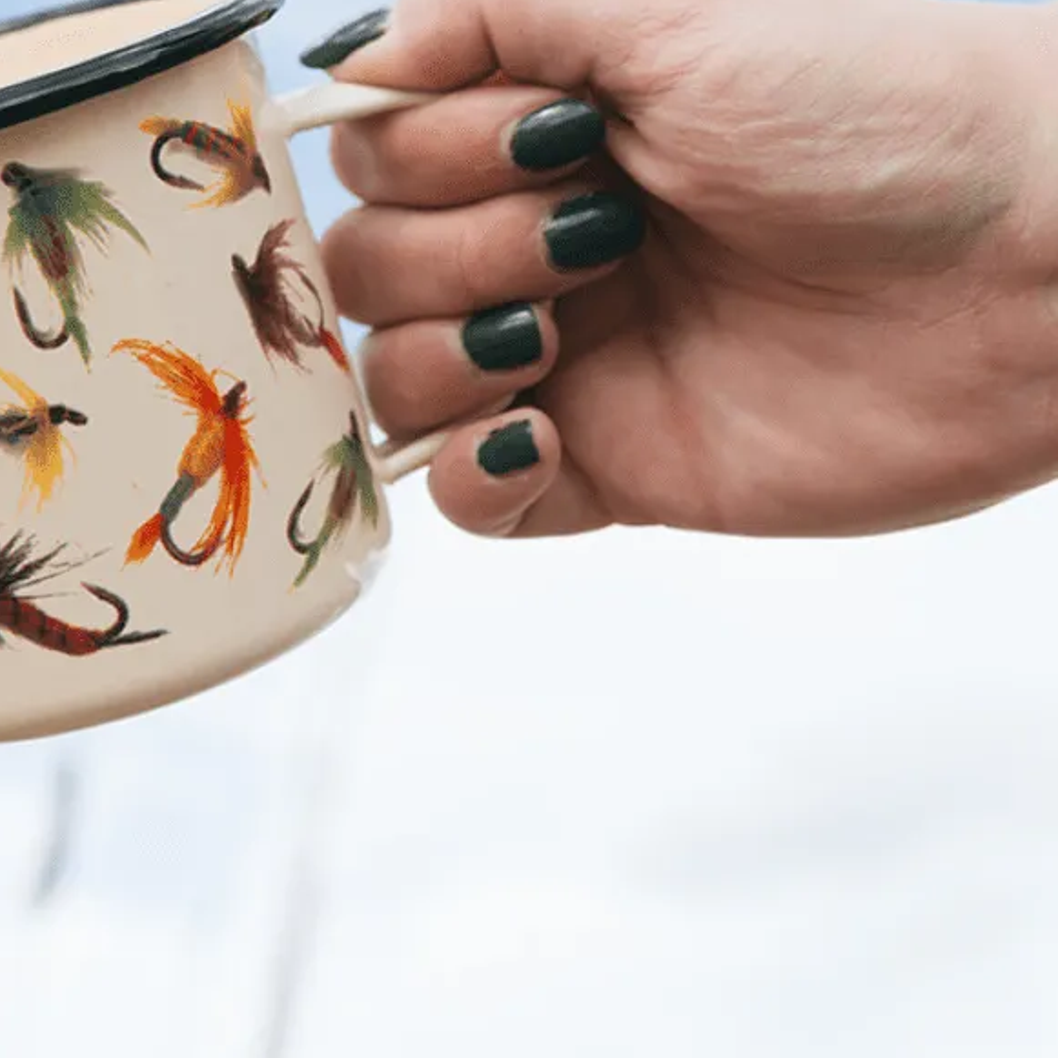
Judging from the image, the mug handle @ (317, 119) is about 55 millimetres long.
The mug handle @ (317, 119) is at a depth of 564 millimetres.
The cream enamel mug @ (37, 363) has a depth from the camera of 521 millimetres.
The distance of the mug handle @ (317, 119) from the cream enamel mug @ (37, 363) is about 65 millimetres.
